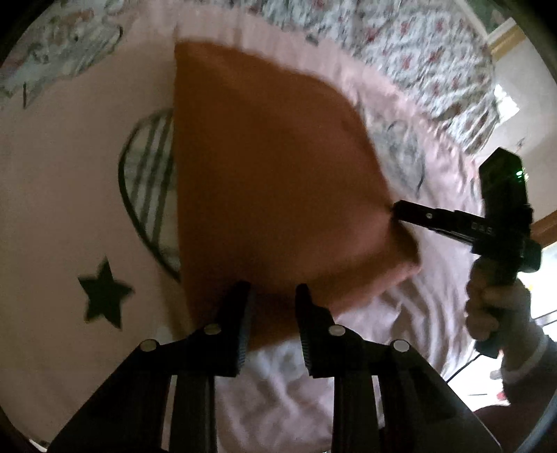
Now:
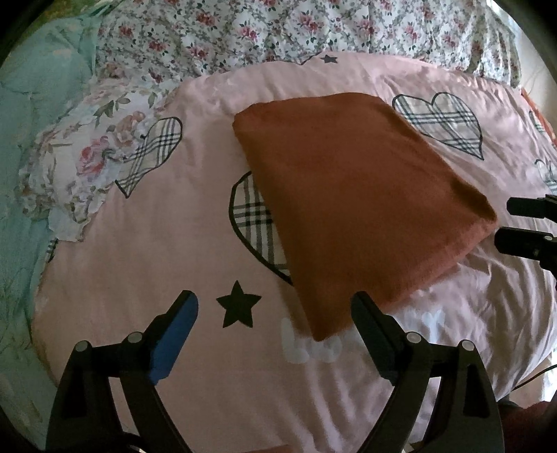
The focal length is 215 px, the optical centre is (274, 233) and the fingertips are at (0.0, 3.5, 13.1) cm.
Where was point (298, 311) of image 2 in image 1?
[180, 319]
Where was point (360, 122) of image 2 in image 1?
[315, 111]
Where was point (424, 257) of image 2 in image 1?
[341, 280]
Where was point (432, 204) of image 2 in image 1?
[364, 228]
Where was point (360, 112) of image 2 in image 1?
[319, 99]
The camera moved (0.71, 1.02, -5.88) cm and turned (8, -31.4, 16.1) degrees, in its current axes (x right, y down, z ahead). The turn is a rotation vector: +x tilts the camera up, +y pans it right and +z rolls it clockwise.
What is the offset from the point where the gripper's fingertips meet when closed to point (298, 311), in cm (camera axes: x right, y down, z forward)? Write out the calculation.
Same point in image 1: (180, 319)
Lens distortion: too large to triangulate
Depth by eye ≈ 18.5 cm
Right of the camera ≈ 2.2 cm
Down from the camera ≈ 7.0 cm
From the fingertips = (right, down, depth) - fingertips = (2.2, 7.0, 18.5) - (0.0, 3.5, 13.1) = (2.2, 3.5, 5.4) cm
Would closing now pinch that exact spot? no
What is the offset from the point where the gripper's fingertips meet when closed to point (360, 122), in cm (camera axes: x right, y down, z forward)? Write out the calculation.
Same point in image 1: (315, 111)
Lens distortion: too large to triangulate
Depth by eye ≈ 23.5 cm
Right of the camera ≈ 11.1 cm
Down from the camera ≈ -14.3 cm
From the fingertips = (right, down, depth) - fingertips = (11.1, -14.3, 23.5) - (0.0, 3.5, 13.1) = (11.1, -17.8, 10.4) cm
Would closing now pinch that exact spot? no
